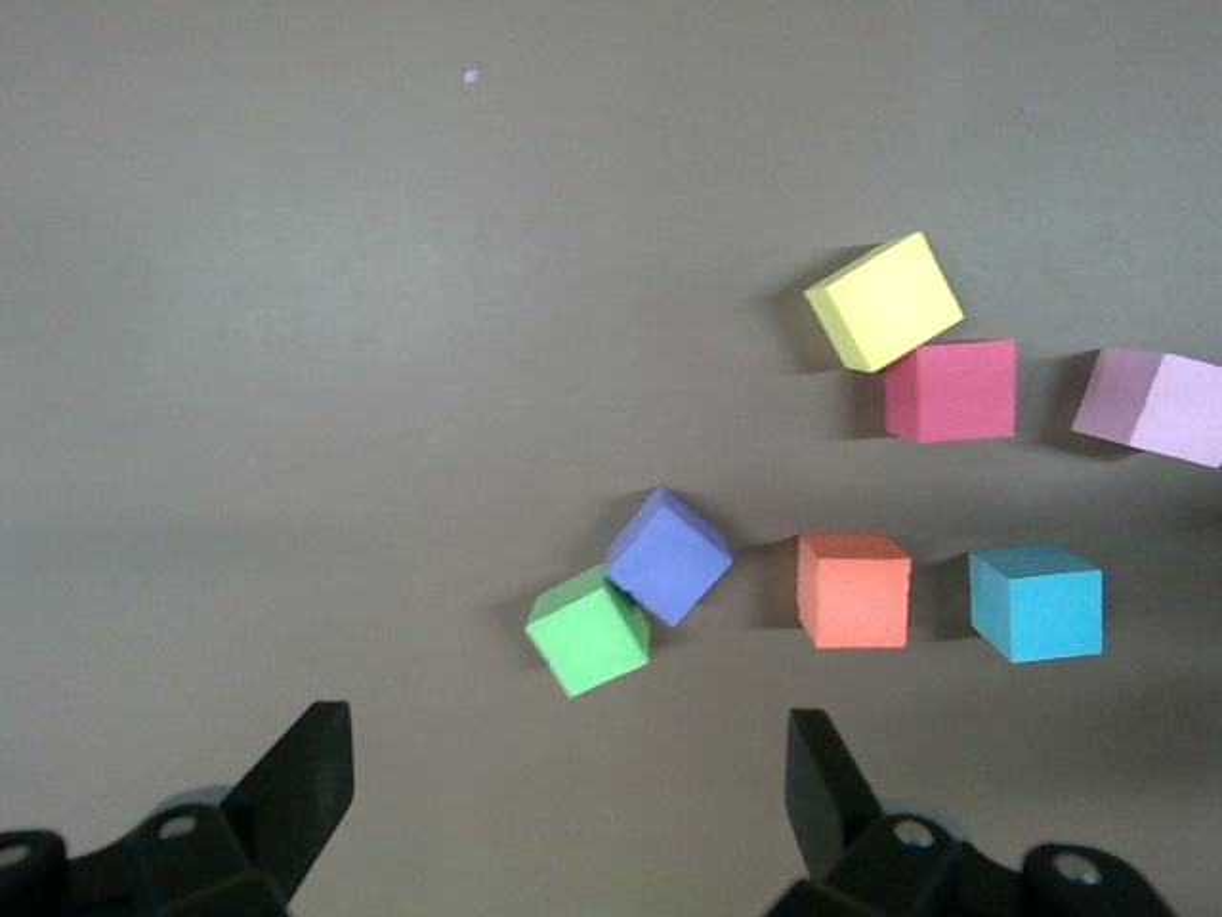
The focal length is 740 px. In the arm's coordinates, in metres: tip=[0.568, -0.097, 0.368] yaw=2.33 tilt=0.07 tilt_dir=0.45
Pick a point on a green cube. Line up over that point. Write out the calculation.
Green cube: at (587, 629)
Spot straight below the gripper: (614, 473)
Error right in the image ≈ -0.017 m
Error up in the image ≈ -0.094 m
Image right, in the arm's axes = (cos(yaw), sin(yaw)) = (cos(2.33), sin(2.33)) = (-0.688, 0.725)
Image up, in the arm's axes = (-sin(yaw), cos(yaw)) = (-0.725, -0.688)
Move = error right * image right + error up * image up = -0.017 * (-0.688, 0.725) + (-0.094) * (-0.725, -0.688) = (0.080, 0.052) m
Goal = tip + move = (0.568, -0.097) + (0.080, 0.052) = (0.648, -0.045) m
Length of the move = sqrt(0.080^2 + 0.052^2) = 0.095 m
Lined up before the move (within 0.02 m)? 0.095 >= 0.02, so no
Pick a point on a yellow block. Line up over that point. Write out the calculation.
Yellow block: at (884, 304)
Spot straight below the gripper: (614, 473)
Error right in the image ≈ 0.168 m
Error up in the image ≈ 0.113 m
Image right, in the arm's axes = (cos(yaw), sin(yaw)) = (cos(2.33), sin(2.33)) = (-0.688, 0.725)
Image up, in the arm's axes = (-sin(yaw), cos(yaw)) = (-0.725, -0.688)
Move = error right * image right + error up * image up = 0.168 * (-0.688, 0.725) + 0.113 * (-0.725, -0.688) = (-0.198, 0.044) m
Goal = tip + move = (0.568, -0.097) + (-0.198, 0.044) = (0.370, -0.053) m
Length of the move = sqrt((-0.198)^2 + 0.044^2) = 0.203 m
Lined up before the move (within 0.02 m)? 0.203 >= 0.02, so no
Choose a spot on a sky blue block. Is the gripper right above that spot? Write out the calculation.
Sky blue block: at (1037, 597)
Spot straight below the gripper: (614, 473)
Error right in the image ≈ 0.276 m
Error up in the image ≈ -0.074 m
Image right, in the arm's axes = (cos(yaw), sin(yaw)) = (cos(2.33), sin(2.33)) = (-0.688, 0.725)
Image up, in the arm's axes = (-sin(yaw), cos(yaw)) = (-0.725, -0.688)
Move = error right * image right + error up * image up = 0.276 * (-0.688, 0.725) + (-0.074) * (-0.725, -0.688) = (-0.136, 0.251) m
Goal = tip + move = (0.568, -0.097) + (-0.136, 0.251) = (0.432, 0.154) m
Length of the move = sqrt((-0.136)^2 + 0.251^2) = 0.285 m
Lined up (within 0.02 m)? 0.285 >= 0.02, so no
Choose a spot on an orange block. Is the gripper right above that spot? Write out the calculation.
Orange block: at (854, 577)
Spot straight below the gripper: (614, 473)
Error right in the image ≈ 0.156 m
Error up in the image ≈ -0.060 m
Image right, in the arm's axes = (cos(yaw), sin(yaw)) = (cos(2.33), sin(2.33)) = (-0.688, 0.725)
Image up, in the arm's axes = (-sin(yaw), cos(yaw)) = (-0.725, -0.688)
Move = error right * image right + error up * image up = 0.156 * (-0.688, 0.725) + (-0.060) * (-0.725, -0.688) = (-0.064, 0.154) m
Goal = tip + move = (0.568, -0.097) + (-0.064, 0.154) = (0.504, 0.057) m
Length of the move = sqrt((-0.064)^2 + 0.154^2) = 0.167 m
Lined up (within 0.02 m)? 0.167 >= 0.02, so no
